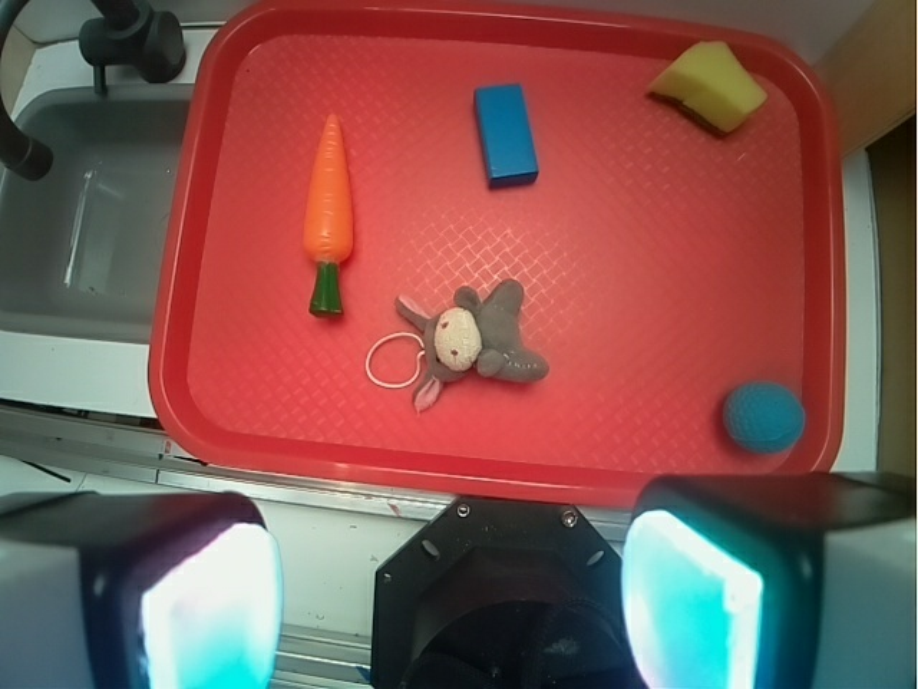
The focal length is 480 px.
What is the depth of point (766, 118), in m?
0.293
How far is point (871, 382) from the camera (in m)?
0.275
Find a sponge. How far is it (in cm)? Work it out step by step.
Location: (706, 85)
Endpoints: (686, 113), (740, 63)
Size in pixels = sqrt((740 - 686)^2 + (113 - 63)^2) = 74 px
Physical size ≈ 4.2 cm
Depth = focal length * physical size / size in pixels = 480 * 4.2 / 74 = 27.2 cm
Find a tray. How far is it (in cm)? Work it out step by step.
Location: (494, 452)
Endpoints: (174, 218), (842, 284)
Size in pixels = sqrt((842 - 174)^2 + (284 - 218)^2) = 671 px
Physical size ≈ 40.5 cm
Depth = focal length * physical size / size in pixels = 480 * 40.5 / 671 = 29.0 cm
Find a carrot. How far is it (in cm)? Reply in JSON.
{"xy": [327, 203], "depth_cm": 27.2}
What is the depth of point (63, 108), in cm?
31.1
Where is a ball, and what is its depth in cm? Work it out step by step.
Location: (763, 418)
Endpoints: (725, 417), (803, 417)
Size in pixels = 803 - 725 = 78 px
Physical size ≈ 4.1 cm
Depth = focal length * physical size / size in pixels = 480 * 4.1 / 78 = 25.2 cm
